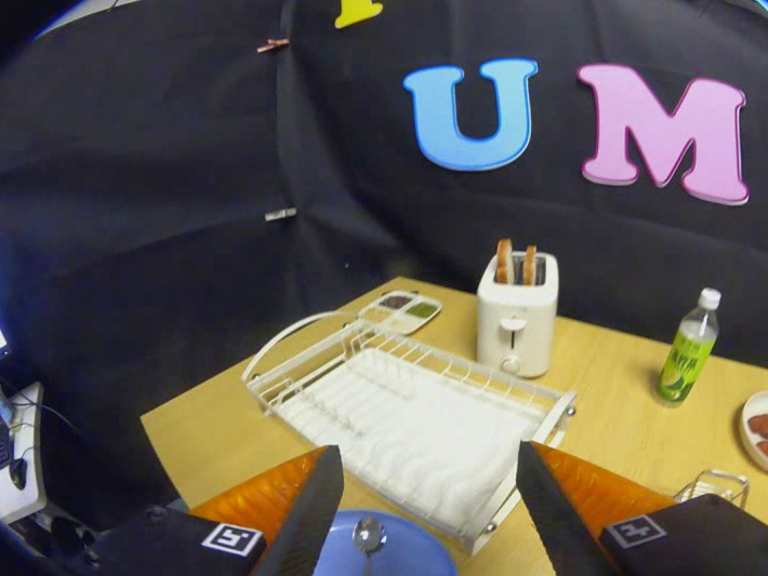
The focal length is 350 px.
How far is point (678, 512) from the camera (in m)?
0.062
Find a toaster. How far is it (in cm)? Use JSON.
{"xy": [515, 306], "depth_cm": 48.1}
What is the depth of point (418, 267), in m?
0.949
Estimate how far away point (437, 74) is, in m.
0.623
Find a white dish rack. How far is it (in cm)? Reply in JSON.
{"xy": [424, 414], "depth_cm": 48.1}
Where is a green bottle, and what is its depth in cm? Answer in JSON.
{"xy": [698, 331], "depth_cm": 37.6}
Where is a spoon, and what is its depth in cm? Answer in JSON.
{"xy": [371, 536], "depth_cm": 29.1}
